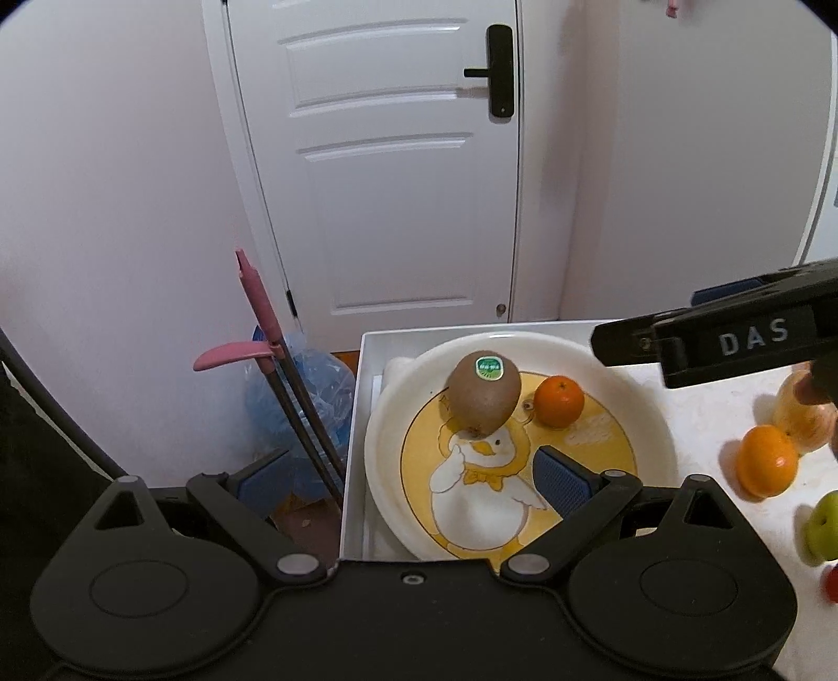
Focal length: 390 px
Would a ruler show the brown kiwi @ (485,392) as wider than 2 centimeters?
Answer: yes
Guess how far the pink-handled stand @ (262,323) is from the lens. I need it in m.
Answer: approx. 0.411 meters
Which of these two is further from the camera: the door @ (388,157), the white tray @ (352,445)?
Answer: the door
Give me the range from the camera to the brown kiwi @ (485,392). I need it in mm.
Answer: approx. 255 millimeters
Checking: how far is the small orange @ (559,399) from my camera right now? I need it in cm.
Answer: approx. 25.6 centimeters
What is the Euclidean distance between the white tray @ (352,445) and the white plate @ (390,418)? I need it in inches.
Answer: approx. 1.4 inches
